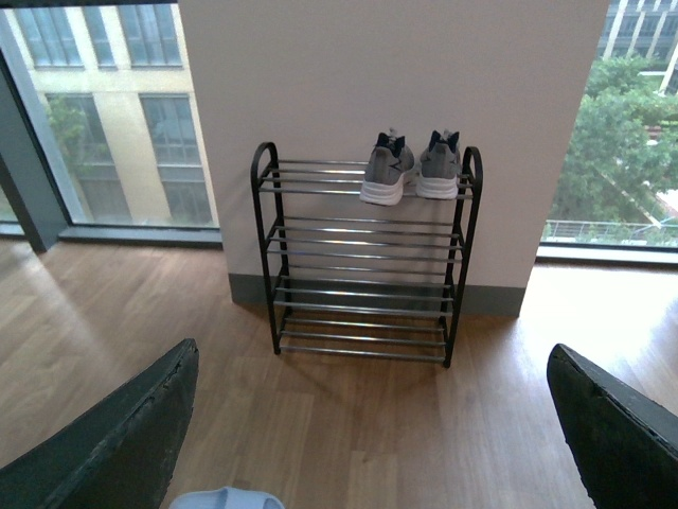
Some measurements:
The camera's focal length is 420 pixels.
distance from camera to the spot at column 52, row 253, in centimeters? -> The camera is 166 centimetres from the spot at column 52, row 253.
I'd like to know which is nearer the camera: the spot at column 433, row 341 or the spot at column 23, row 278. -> That's the spot at column 433, row 341.
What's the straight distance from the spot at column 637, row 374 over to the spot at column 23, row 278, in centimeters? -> They're about 199 centimetres apart.
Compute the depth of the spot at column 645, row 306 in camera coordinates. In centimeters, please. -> 132 centimetres from the camera.
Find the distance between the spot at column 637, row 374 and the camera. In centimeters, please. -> Its depth is about 109 centimetres.
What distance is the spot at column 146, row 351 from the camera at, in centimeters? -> Estimated at 119 centimetres.
